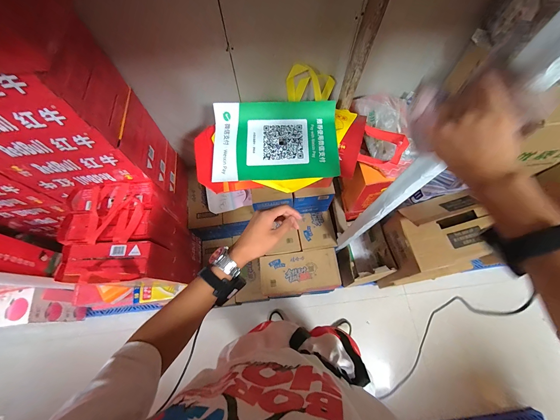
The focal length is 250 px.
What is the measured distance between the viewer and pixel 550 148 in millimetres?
768

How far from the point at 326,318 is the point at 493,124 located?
60.63 inches

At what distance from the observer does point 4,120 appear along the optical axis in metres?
0.57

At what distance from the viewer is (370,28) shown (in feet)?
2.13

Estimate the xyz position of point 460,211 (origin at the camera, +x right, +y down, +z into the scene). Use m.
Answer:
(0.687, 0.005, 0.941)

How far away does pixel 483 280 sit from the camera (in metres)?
1.42

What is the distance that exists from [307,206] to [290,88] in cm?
51.1

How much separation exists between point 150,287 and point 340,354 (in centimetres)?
95.0

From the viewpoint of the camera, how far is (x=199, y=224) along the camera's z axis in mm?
1227

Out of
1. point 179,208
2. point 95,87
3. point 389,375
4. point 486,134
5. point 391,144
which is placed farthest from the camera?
point 389,375

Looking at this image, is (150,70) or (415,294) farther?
(415,294)

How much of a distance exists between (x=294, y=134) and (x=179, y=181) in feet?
2.07

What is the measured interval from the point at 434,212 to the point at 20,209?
1.61m

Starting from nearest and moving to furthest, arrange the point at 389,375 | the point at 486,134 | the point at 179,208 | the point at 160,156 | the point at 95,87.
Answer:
the point at 486,134
the point at 95,87
the point at 160,156
the point at 179,208
the point at 389,375

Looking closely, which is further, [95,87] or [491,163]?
[95,87]

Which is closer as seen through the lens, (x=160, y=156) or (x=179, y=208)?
(x=160, y=156)

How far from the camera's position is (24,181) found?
2.612ft

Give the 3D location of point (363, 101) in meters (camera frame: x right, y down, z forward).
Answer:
(0.322, -0.417, 0.954)

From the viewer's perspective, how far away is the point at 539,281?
0.28 m

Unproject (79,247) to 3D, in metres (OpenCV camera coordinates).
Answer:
(-0.653, 0.121, 0.804)

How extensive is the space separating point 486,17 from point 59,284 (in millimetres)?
1964

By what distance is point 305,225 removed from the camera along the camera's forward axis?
1221 millimetres

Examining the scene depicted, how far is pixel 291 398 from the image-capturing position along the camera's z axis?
299 mm
